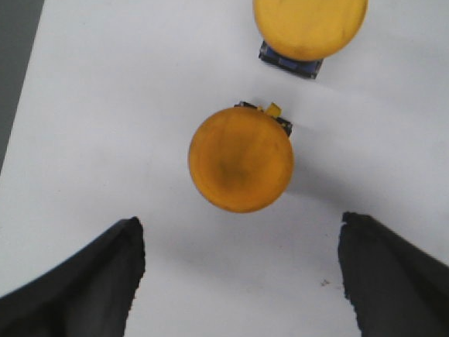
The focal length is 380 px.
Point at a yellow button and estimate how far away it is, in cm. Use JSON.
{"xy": [307, 22], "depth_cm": 12.7}
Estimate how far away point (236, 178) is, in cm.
13.6
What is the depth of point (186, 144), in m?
0.21
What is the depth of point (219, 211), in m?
0.22
